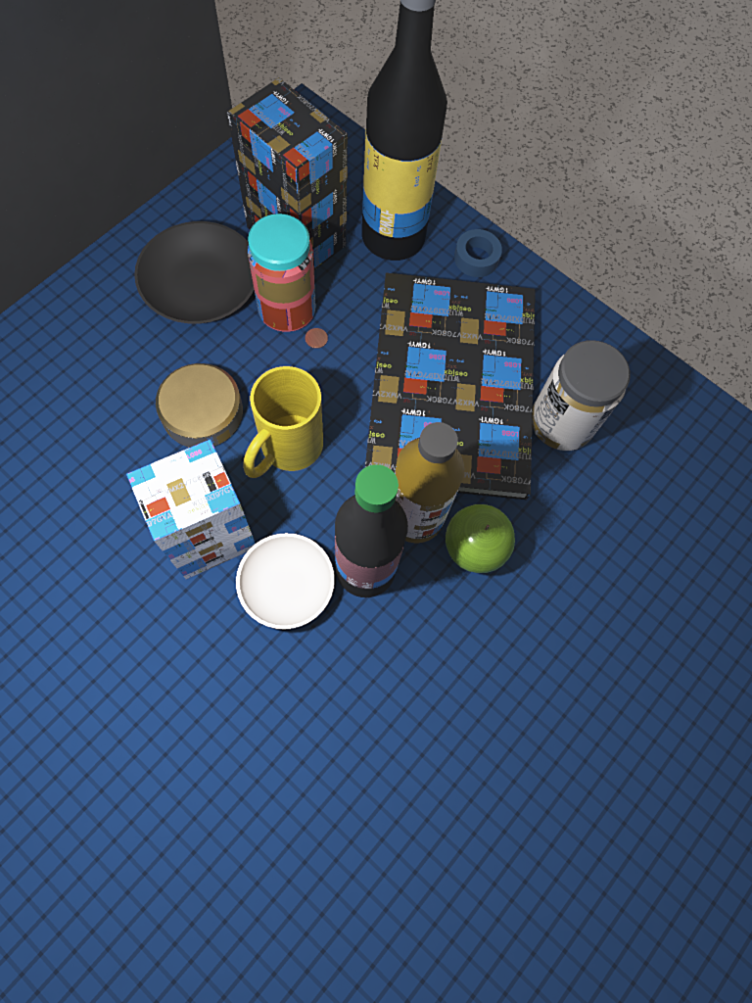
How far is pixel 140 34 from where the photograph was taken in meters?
0.909

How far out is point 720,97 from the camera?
85.20 inches

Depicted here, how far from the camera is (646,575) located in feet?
2.427

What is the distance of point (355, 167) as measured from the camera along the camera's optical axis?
0.899 m

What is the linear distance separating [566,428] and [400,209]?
29.1 centimetres

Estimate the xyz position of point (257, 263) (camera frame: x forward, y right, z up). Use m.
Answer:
(0.720, -0.117, 0.233)

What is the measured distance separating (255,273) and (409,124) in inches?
7.94

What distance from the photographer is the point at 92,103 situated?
3.023 feet

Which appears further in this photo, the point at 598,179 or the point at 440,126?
the point at 598,179

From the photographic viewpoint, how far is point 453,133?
2.069 m

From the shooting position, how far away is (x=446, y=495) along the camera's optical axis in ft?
2.031

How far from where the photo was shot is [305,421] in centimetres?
66.9

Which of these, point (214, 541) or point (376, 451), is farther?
point (376, 451)

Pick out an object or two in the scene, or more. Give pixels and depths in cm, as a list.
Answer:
- bowl [285, 581]: 71.6 cm
- box [192, 509]: 60.2 cm

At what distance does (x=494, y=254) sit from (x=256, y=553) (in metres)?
0.440

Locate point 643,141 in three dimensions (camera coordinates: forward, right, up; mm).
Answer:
(2092, 764, 1027)

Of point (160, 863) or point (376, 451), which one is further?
point (376, 451)

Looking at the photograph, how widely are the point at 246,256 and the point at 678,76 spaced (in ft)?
6.495
